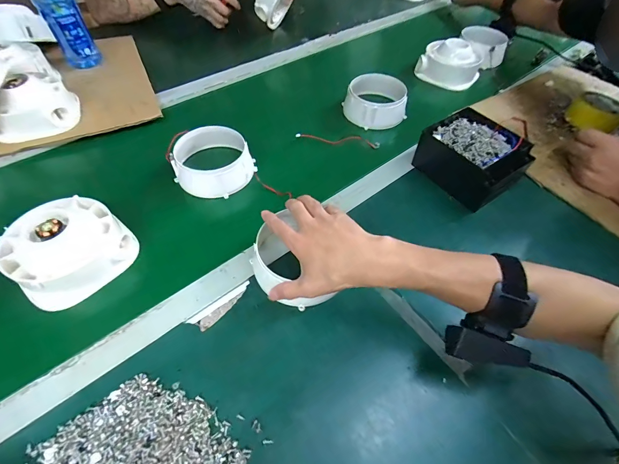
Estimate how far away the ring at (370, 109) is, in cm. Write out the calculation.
Edges: (342, 103), (407, 103)
Real size: about 13.3 cm
Size in the image = 407 - 342 = 65 px
Focal length: about 310 px
Distance from the camera = focal length * real size / size in the image = 310 * 13.3 / 65 = 63.4 cm
